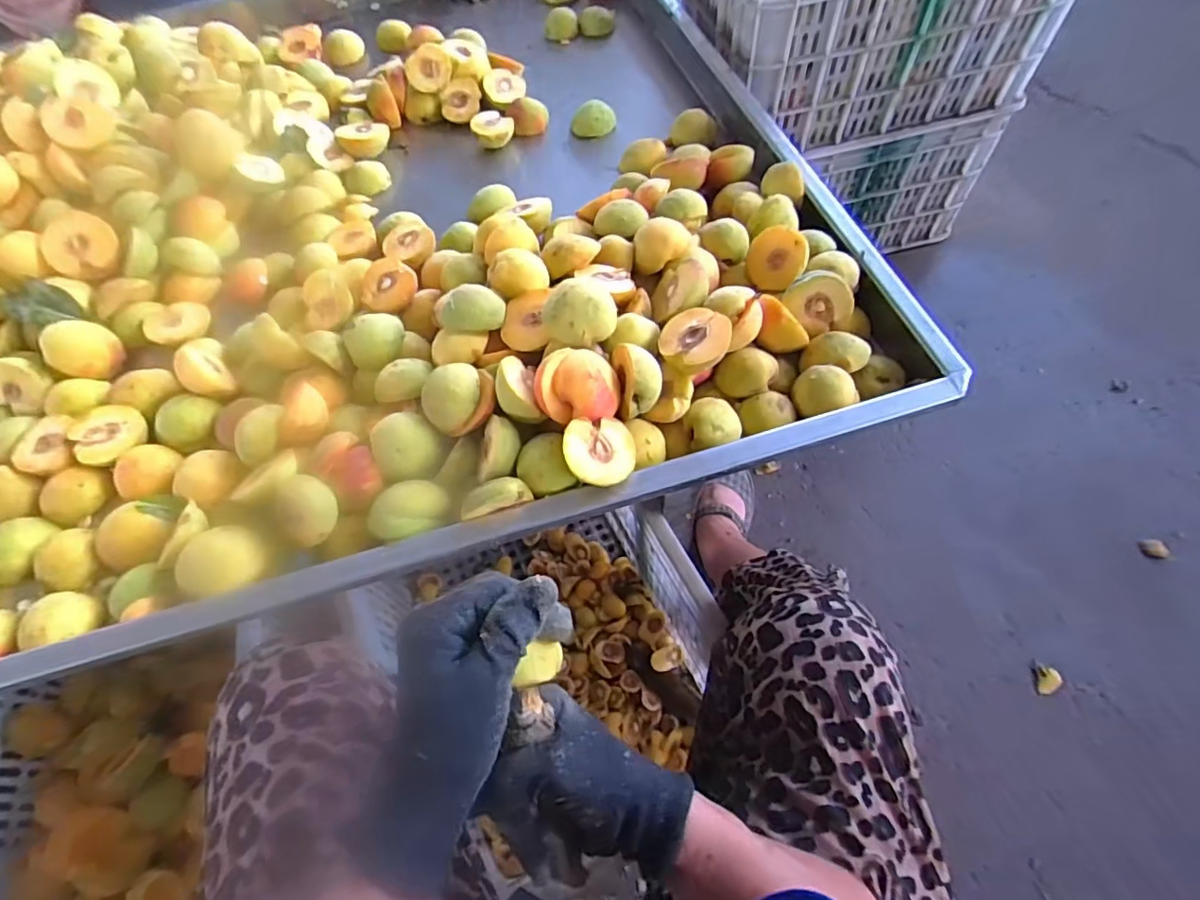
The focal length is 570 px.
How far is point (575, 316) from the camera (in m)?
0.481
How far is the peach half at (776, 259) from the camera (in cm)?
58.4
